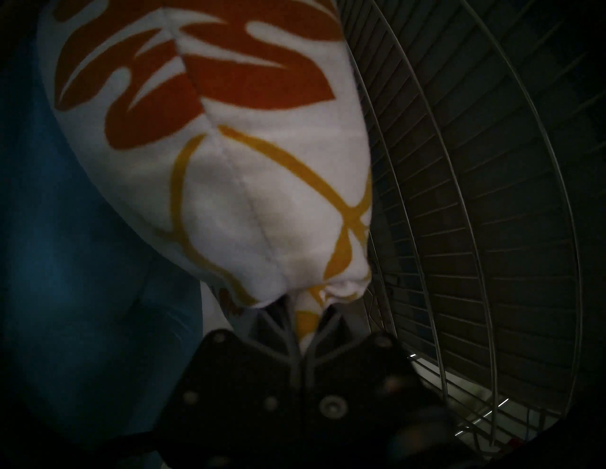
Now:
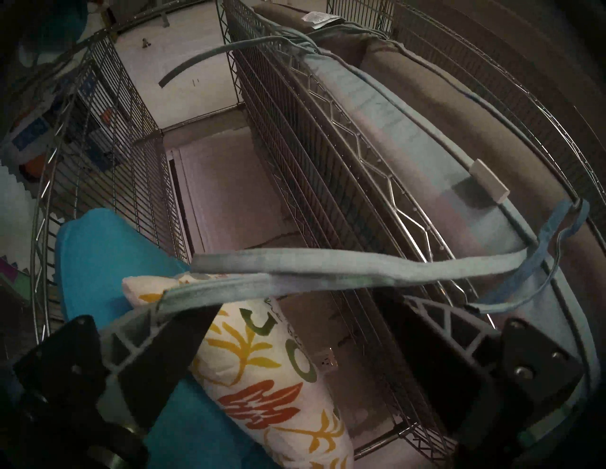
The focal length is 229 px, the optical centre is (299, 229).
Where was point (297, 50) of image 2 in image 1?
out of view
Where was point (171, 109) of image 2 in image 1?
out of view
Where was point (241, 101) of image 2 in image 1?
out of view
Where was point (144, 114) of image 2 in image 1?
out of view
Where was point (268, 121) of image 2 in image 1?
out of view
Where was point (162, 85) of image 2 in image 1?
out of view
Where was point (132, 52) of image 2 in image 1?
out of view
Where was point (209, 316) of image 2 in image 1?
on the gripper
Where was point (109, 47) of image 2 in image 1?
out of view
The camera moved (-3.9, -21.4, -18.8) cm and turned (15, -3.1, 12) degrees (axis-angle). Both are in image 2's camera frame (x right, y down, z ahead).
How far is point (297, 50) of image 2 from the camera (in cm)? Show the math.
Same point in image 1: out of view, so can't triangulate
Depth by eye ≈ 33.4 cm
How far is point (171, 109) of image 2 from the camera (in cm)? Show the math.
Same point in image 1: out of view, so can't triangulate
Depth by eye ≈ 101.6 cm
